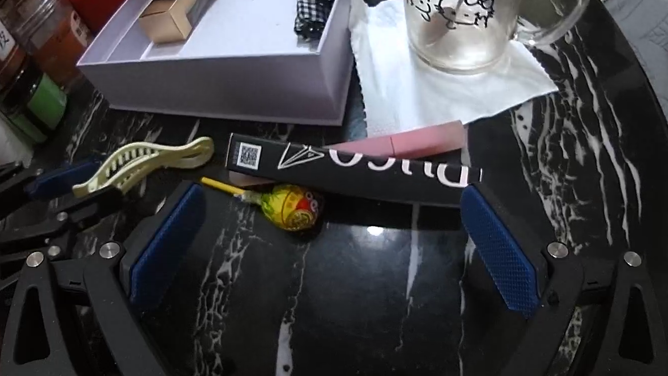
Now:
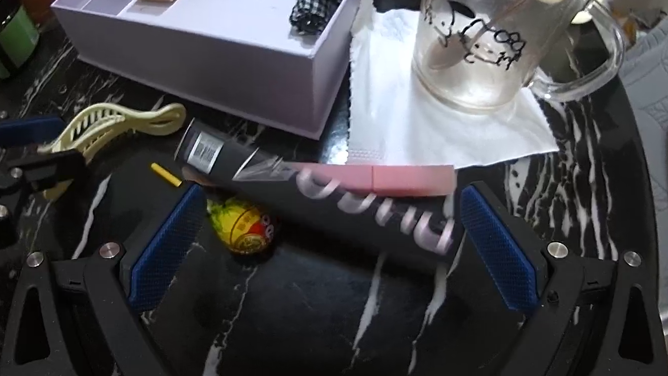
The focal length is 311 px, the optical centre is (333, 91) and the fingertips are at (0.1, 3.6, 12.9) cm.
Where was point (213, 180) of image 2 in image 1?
[260, 176]
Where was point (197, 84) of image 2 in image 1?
[226, 103]
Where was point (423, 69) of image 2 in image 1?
[419, 46]
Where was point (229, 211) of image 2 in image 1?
[277, 195]
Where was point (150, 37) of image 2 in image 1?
[174, 71]
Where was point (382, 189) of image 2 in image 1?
[403, 153]
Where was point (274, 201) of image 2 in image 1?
[312, 182]
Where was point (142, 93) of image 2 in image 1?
[178, 123]
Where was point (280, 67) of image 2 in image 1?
[293, 70]
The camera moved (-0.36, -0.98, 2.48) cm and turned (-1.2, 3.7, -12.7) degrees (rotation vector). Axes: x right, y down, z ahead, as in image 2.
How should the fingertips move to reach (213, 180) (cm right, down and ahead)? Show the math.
In image 1: (260, 176)
Lens distortion: too large to triangulate
Depth ≈ 11.1 cm
Right of the camera ≈ -4.7 cm
Down from the camera ≈ 3.5 cm
Offset = (right, down, depth) - fingertips = (-4.7, 3.5, 11.1) - (0.1, 3.6, 12.9) = (-4.8, -0.1, -1.8) cm
Would the fingertips close on that exact spot? maybe
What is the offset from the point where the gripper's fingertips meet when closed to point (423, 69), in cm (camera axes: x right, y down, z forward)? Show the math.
In image 1: (419, 46)
Lens distortion: small
Corrected for the turn = (419, 46) rotated by (1.2, -3.7, 12.7) degrees = (406, 58)
Parallax in x = 406 - 423 = -17 px
Pixels from centre = 406 - 333 = 73 px
Depth = (focal length · move right - pixels from centre · move ahead) / parallax = (311 · (-0.36) - 73 · 2.48) / (-17) = (-111.96 - 181.04) / (-17) = -293 / (-17) = 17.2 cm
Right of the camera = (x - centre x) · depth / focal length = (423 - 333) · 17.2 / 311 = 5.0 cm
Down from the camera = (y - centre y) · depth / focal length = (69 - 91) · 17.2 / 311 = -1.2 cm
Offset = (right, down, depth) - fingertips = (5.0, -1.2, 17.2) - (0.1, 3.6, 12.9) = (4.9, -4.8, 4.3) cm
Would the fingertips close on that exact spot? no
